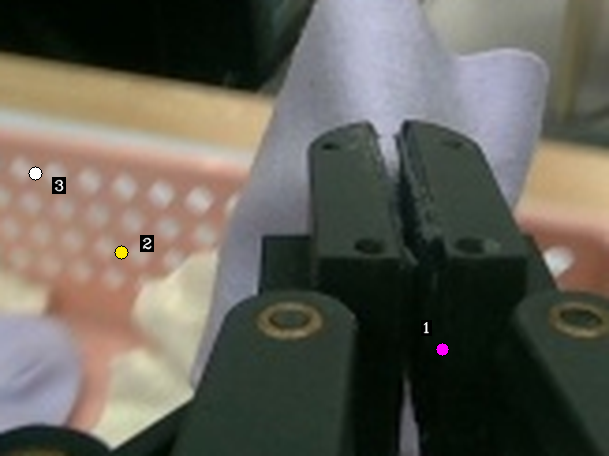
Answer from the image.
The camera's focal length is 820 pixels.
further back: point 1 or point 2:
point 2
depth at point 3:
304 millimeters
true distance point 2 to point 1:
246 millimeters
